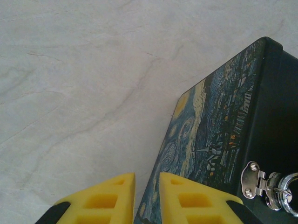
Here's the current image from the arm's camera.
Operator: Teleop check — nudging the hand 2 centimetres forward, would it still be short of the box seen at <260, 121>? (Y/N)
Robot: Y
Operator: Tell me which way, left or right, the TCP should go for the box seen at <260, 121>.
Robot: right
